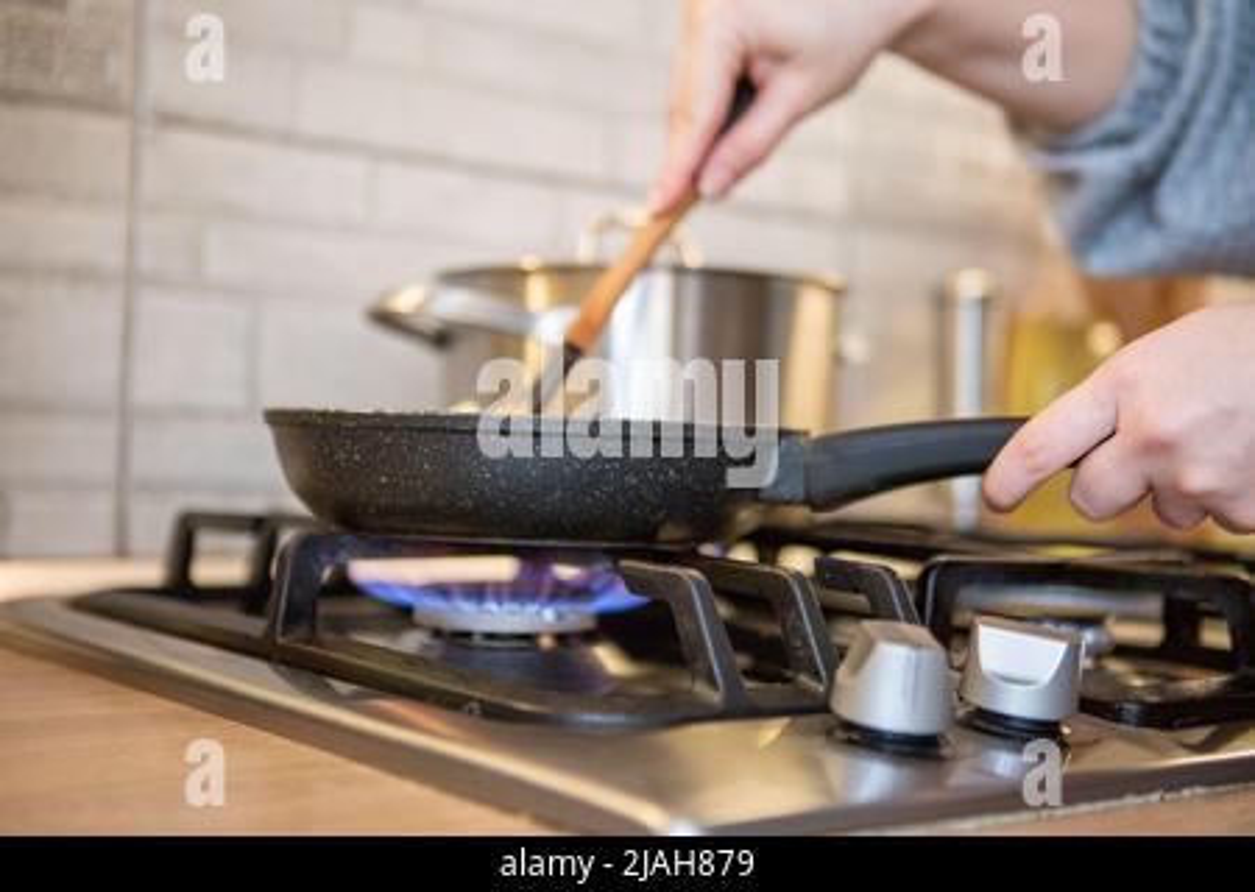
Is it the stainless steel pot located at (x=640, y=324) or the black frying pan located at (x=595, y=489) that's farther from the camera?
The stainless steel pot
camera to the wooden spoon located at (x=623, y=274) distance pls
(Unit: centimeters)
Approximately 123.5cm
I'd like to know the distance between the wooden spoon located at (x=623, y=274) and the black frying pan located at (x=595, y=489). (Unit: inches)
Approximately 11.5in
